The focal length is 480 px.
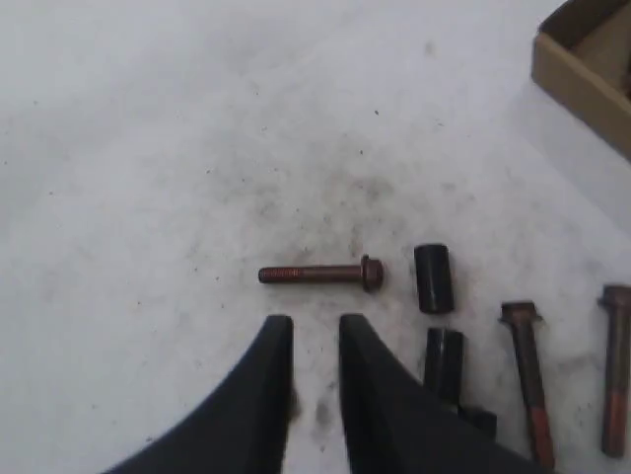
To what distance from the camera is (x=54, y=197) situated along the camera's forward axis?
39.3 centimetres

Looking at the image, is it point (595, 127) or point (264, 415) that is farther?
point (595, 127)

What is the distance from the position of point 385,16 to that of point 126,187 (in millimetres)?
235

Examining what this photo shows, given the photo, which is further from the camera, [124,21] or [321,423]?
[124,21]

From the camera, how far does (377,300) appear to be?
291 mm

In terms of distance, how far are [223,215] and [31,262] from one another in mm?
162

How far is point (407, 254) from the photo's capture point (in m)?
0.295

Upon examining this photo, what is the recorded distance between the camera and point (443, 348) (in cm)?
25.8

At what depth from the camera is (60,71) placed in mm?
443

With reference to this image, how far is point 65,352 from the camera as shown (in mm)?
341

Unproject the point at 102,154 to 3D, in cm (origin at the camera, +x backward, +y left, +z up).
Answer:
(-39.5, 17.4, 4.8)

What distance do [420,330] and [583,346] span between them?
0.082 metres

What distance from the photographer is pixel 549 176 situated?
0.288 metres

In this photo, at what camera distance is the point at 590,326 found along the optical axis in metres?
0.255

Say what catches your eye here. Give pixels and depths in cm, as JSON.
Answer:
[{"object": "bolt", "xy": [320, 274], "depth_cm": 29.7}, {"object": "sleeve", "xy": [433, 279], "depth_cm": 27.0}]

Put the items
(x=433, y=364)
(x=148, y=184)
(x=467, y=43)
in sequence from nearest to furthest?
(x=433, y=364)
(x=467, y=43)
(x=148, y=184)

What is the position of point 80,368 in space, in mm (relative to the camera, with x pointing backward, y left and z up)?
(-332, 161, -105)

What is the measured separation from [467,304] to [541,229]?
0.060 m
